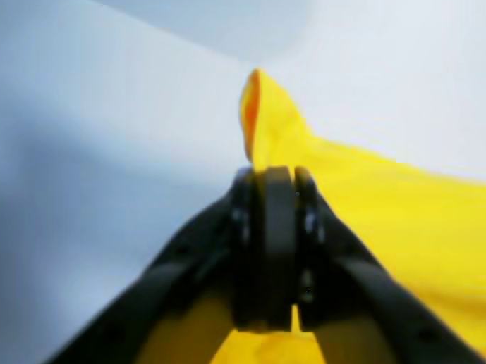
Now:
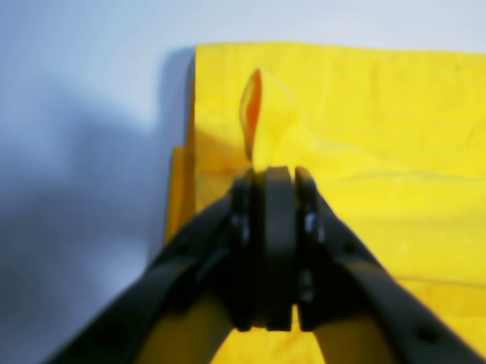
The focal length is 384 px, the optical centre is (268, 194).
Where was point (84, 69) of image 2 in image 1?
[79, 302]
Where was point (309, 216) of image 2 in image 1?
on the gripper
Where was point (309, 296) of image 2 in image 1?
on the gripper
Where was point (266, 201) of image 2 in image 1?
on the gripper
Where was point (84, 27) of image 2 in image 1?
[84, 261]
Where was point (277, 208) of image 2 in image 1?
on the gripper
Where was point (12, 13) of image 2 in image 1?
[18, 243]
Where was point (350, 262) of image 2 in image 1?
on the gripper
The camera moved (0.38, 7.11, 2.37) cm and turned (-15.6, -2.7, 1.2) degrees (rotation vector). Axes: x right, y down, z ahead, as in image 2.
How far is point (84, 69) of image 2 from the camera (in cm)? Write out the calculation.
Match in image 1: (79, 302)
Lens distortion: small
Without the rotation = (79, 302) rotated by (15.6, 2.7, -1.2) degrees = (109, 197)
Shift in y = 197 - 69 = 128 px
Pixels from centre = 197 - 194 = 3 px
Depth = (focal length * move down - pixels from centre * move ahead) / shift = (384 * 7.11 - 3 * 2.37) / 128 = (2730.24 - 7.11) / 128 = 2723.13 / 128 = 21.3 cm
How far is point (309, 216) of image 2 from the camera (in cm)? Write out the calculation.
Match in image 1: it moves with the camera, so can't triangulate
Estimated depth ~ 9.4 cm
